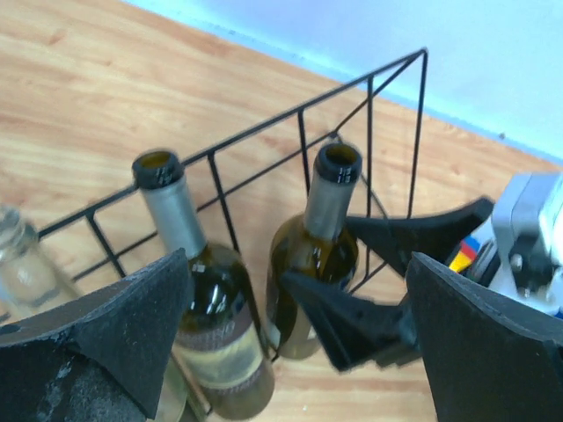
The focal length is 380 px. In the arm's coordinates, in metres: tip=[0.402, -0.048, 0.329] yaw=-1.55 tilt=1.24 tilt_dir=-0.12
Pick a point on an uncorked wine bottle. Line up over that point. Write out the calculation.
Uncorked wine bottle: at (223, 355)
Going straight down, the gripper lands at: (221, 294)
Gap right in the picture ~ 0.013 m
Gap up in the picture ~ -0.042 m
Picture right, in the arm's axes = (cos(yaw), sin(yaw)) = (cos(-1.55), sin(-1.55)) = (0.021, -1.000)
Picture up, in the arm's axes = (-sin(yaw), cos(yaw)) = (1.000, 0.021)
Move = gap right * picture right + gap up * picture up = 0.013 * (0.021, -1.000) + (-0.042) * (1.000, 0.021) = (-0.042, -0.014) m
New position = tip + move = (0.402, -0.048) + (-0.042, -0.014) = (0.360, -0.062) m
Distance to move = sqrt((-0.042)**2 + (-0.014)**2) = 0.044 m
Already lined up (within 0.02 m)? 0.044 >= 0.02, so no
